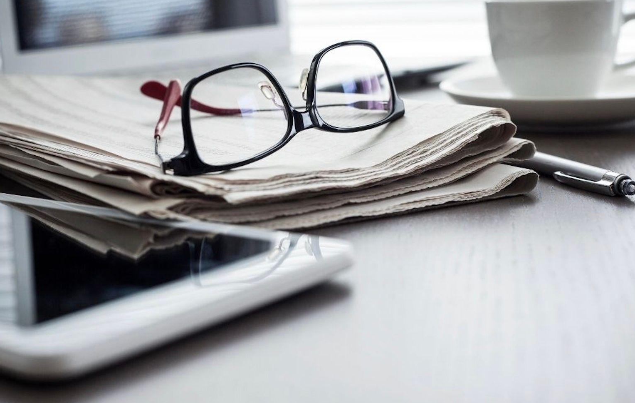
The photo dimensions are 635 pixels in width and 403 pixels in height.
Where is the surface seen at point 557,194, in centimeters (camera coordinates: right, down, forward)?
(15, 0, 47)

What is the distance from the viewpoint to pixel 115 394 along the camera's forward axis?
0.78 feet

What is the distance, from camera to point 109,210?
1.30ft

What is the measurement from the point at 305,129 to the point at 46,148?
0.16 meters

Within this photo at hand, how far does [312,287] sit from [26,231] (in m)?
0.15

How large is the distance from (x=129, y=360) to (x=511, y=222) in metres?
0.24

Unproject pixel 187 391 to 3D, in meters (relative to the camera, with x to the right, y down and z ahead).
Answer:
(-0.04, 0.06, 0.24)

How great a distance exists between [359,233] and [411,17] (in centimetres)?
177

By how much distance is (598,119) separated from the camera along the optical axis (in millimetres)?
618

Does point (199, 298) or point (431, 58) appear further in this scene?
point (431, 58)

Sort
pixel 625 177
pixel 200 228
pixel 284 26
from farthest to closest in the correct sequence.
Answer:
pixel 284 26 → pixel 625 177 → pixel 200 228

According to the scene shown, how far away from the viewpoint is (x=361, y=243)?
385mm

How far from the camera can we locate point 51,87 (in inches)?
28.1

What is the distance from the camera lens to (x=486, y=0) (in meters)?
0.68

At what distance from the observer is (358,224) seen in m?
0.42

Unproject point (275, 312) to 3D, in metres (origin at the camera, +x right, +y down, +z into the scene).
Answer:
(-0.02, 0.04, 0.30)

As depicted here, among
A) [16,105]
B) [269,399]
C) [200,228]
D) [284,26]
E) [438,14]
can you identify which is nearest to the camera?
[269,399]

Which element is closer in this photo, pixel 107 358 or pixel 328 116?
pixel 107 358

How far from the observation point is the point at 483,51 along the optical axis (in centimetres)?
210

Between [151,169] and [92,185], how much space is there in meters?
0.04

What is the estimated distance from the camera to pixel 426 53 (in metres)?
2.11

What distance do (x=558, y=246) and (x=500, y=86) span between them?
43 cm

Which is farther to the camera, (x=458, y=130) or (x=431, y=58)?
(x=431, y=58)
